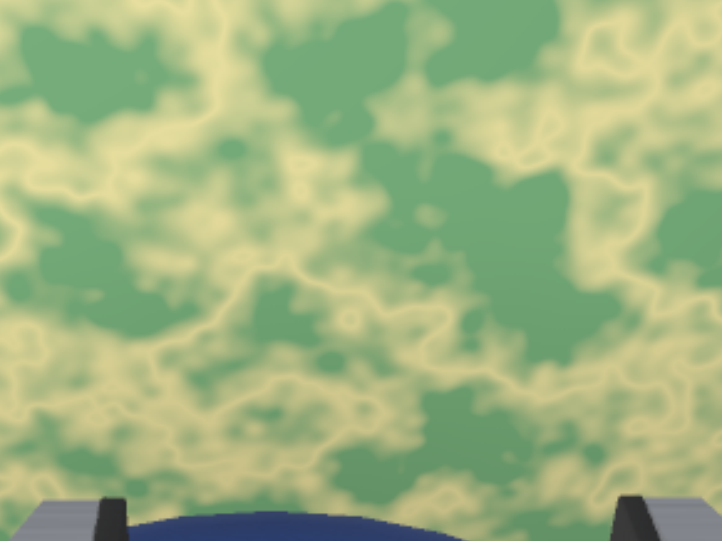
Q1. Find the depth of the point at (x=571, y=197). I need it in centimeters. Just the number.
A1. 14

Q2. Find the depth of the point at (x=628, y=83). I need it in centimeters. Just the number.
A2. 14

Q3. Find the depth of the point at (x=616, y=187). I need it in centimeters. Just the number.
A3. 14

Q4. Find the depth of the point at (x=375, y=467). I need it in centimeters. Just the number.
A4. 17

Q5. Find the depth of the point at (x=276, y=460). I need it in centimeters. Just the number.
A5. 16

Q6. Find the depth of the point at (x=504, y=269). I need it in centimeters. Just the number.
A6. 15

